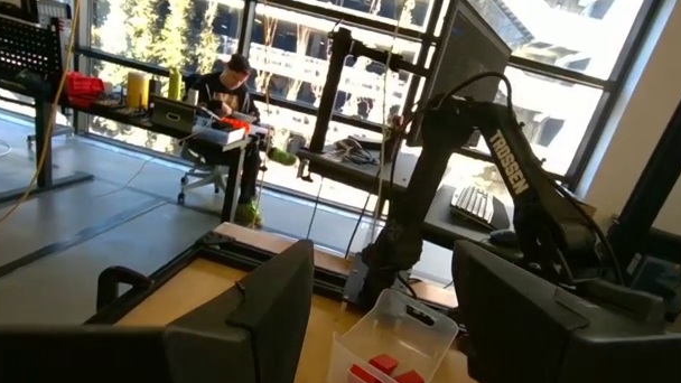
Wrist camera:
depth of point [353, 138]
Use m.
~1.44 m.
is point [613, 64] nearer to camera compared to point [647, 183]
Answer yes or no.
No.
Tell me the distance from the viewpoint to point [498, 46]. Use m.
~1.17 m.
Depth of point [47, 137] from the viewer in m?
~2.34 m.
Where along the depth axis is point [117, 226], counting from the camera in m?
~2.44 m.
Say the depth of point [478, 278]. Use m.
~0.09 m.
